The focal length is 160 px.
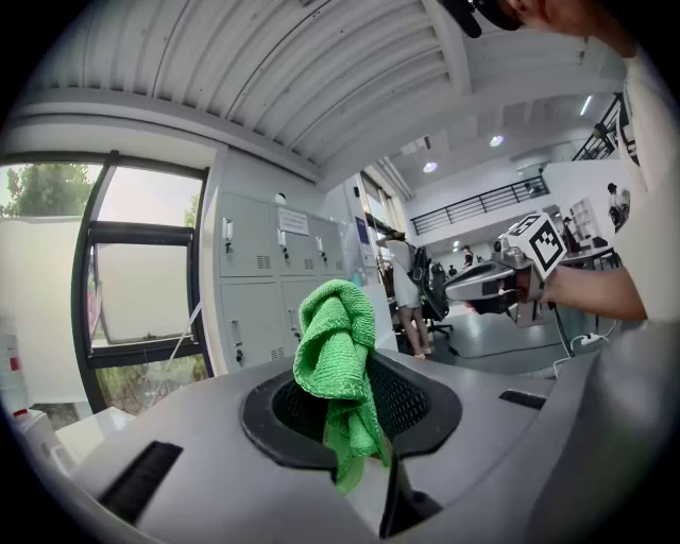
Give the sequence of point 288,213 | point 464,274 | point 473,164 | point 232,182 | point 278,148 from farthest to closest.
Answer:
point 473,164
point 278,148
point 232,182
point 288,213
point 464,274

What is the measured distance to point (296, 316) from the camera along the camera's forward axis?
33.25 inches

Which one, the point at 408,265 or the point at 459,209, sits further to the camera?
the point at 459,209

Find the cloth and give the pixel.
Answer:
(337,356)

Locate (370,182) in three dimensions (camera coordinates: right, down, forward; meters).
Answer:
(0.968, -3.181, 5.263)

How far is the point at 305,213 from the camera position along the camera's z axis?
42.43 inches

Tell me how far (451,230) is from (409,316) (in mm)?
5474

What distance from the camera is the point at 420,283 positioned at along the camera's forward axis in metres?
1.807

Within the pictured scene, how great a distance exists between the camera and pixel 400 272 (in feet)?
6.400

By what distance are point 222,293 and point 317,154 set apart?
1.929 metres

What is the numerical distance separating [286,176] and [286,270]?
1330 millimetres

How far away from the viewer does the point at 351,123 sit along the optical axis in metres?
1.358

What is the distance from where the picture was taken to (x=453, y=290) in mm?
213

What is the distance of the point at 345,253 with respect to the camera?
1.597 metres

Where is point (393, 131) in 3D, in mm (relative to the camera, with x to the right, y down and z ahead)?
(523, -1453, 1310)

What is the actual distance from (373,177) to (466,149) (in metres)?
3.601

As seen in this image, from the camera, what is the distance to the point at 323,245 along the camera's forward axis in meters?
1.154

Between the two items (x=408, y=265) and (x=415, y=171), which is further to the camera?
(x=415, y=171)
